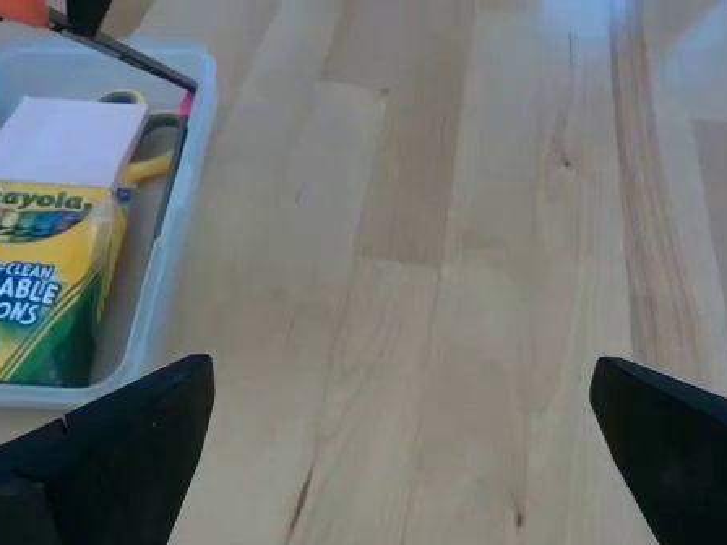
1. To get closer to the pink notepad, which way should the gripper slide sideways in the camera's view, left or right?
Left
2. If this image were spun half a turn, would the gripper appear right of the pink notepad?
No
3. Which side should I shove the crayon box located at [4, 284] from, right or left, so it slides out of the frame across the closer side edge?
Right
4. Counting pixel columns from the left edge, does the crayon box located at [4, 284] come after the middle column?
No
